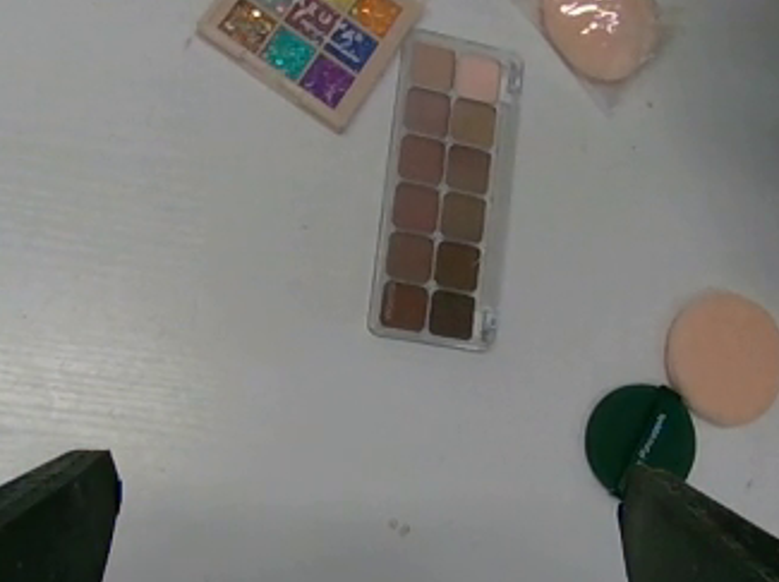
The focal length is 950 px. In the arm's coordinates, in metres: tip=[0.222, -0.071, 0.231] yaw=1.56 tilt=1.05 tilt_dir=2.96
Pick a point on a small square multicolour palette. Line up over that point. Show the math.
Small square multicolour palette: at (312, 13)
Where the gripper would land: (219, 494)
Error right in the image ≈ 0.030 m
Error up in the image ≈ 0.197 m
Image right, in the arm's axes = (cos(yaw), sin(yaw)) = (cos(1.56), sin(1.56)) = (0.011, 1.000)
Image up, in the arm's axes = (-sin(yaw), cos(yaw)) = (-1.000, 0.011)
Move = error right × image right + error up × image up = 0.030 × (0.011, 1.000) + 0.197 × (-1.000, 0.011) = (-0.197, 0.032) m
Goal = tip + move = (0.222, -0.071) + (-0.197, 0.032) = (0.025, -0.039) m
Distance to move = √((-0.197)² + 0.032²) = 0.200 m
Lined up before the move (within 0.02 m)? 0.200 ≥ 0.02, so no
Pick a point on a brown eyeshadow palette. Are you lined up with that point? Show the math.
Brown eyeshadow palette: at (456, 92)
Where the gripper would land: (219, 494)
Error right in the image ≈ 0.093 m
Error up in the image ≈ 0.172 m
Image right, in the arm's axes = (cos(yaw), sin(yaw)) = (cos(1.56), sin(1.56)) = (0.011, 1.000)
Image up, in the arm's axes = (-sin(yaw), cos(yaw)) = (-1.000, 0.011)
Move = error right × image right + error up × image up = 0.093 × (0.011, 1.000) + 0.172 × (-1.000, 0.011) = (-0.171, 0.095) m
Goal = tip + move = (0.222, -0.071) + (-0.171, 0.095) = (0.051, 0.024) m
Distance to move = √((-0.171)² + 0.095²) = 0.196 m
Lined up (within 0.02 m)? 0.196 ≥ 0.02, so no
